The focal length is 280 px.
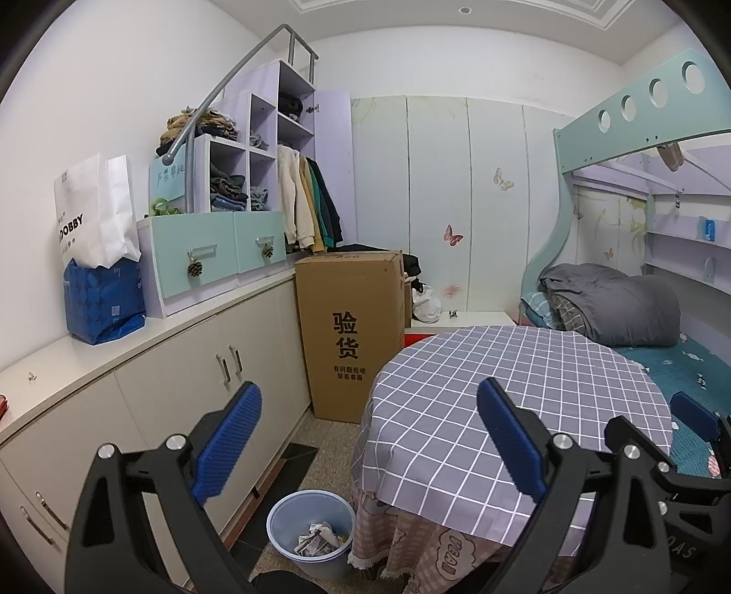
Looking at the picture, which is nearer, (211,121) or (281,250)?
(211,121)

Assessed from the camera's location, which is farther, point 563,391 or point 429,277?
point 429,277

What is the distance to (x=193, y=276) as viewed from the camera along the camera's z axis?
743mm

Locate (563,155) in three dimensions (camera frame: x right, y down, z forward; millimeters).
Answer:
(1239, -953, 1270)

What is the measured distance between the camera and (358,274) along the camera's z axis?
1.129 m

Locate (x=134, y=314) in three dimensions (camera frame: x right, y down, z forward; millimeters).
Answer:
(-669, 25, 599)

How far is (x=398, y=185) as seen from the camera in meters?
1.658

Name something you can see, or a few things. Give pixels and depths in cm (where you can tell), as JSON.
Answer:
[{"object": "light blue trash bin", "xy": [312, 530], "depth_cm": 68.0}, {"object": "blue bag", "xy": [103, 302]}, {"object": "tall cardboard box", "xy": [352, 334], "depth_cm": 121.8}, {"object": "white paper bag", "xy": [94, 215]}]

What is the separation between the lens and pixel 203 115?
723mm

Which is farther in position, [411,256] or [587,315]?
[411,256]

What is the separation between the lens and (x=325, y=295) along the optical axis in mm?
1188

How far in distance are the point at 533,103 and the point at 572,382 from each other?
191.1 centimetres

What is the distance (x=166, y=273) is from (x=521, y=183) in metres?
1.893

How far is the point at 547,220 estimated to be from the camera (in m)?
1.503

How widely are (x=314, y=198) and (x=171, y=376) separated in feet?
3.586

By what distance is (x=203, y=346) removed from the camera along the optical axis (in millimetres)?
688

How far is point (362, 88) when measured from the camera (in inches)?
58.88

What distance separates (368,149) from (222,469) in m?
1.882
